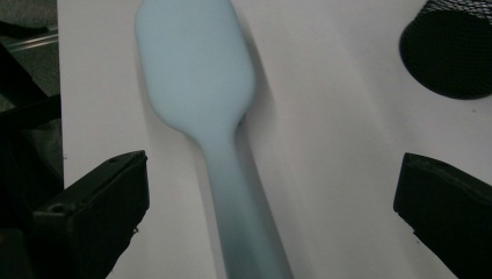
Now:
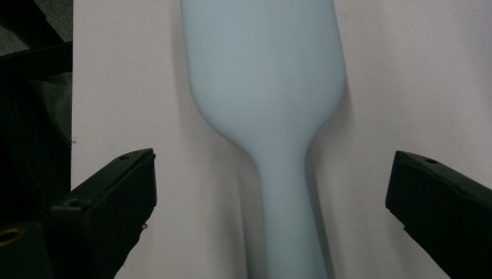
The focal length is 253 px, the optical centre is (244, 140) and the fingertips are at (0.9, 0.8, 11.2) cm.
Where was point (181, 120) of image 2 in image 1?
[148, 129]
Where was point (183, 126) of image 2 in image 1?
[150, 133]
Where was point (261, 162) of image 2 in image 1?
[203, 142]
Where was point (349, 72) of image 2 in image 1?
[272, 84]
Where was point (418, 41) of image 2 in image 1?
[317, 54]
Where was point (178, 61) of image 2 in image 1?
[142, 86]
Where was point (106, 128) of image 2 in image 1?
[90, 143]
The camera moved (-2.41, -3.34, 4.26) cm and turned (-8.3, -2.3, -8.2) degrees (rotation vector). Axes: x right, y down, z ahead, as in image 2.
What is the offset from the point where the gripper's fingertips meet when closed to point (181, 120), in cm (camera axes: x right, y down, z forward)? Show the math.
Match in image 1: (148, 129)
Lens distortion: small
Corrected for the turn = (148, 129) rotated by (8.3, 2.3, 8.2) degrees = (163, 79)
Disparity in y = 79 - 120 = -41 px
Pixels from centre = 79 - 140 = -61 px
Depth = (focal length * move down - pixels from centre * move ahead) / disparity = (253 * (-3.34) - (-61) * 4.26) / (-41) = (-845.02 - (-259.86)) / (-41) = -585.16 / (-41) = 14.3 cm
Right of the camera = (x - centre x) * depth / focal length = (181 - 244) * 14.3 / 253 = -3.6 cm
Down from the camera = (y - centre y) * depth / focal length = (120 - 140) * 14.3 / 253 = -1.1 cm
From the fingertips = (right, down, depth) - fingertips = (-3.6, -1.1, 14.3) - (0.9, 0.8, 11.2) = (-4.5, -1.9, 3.1) cm
Between the fingers? no
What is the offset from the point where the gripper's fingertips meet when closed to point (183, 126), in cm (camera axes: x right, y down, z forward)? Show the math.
Match in image 1: (150, 133)
Lens distortion: small
Corrected for the turn = (150, 133) rotated by (8.3, 2.3, 8.2) degrees = (164, 84)
Disparity in y = 84 - 126 = -42 px
Pixels from centre = 84 - 140 = -56 px
Depth = (focal length * move down - pixels from centre * move ahead) / disparity = (253 * (-3.34) - (-56) * 4.26) / (-42) = (-845.02 - (-238.56)) / (-42) = -606.46 / (-42) = 14.4 cm
Right of the camera = (x - centre x) * depth / focal length = (183 - 244) * 14.4 / 253 = -3.5 cm
Down from the camera = (y - centre y) * depth / focal length = (126 - 140) * 14.4 / 253 = -0.8 cm
From the fingertips = (right, down, depth) - fingertips = (-3.5, -0.8, 14.4) - (0.9, 0.8, 11.2) = (-4.4, -1.6, 3.2) cm
Between the fingers? no
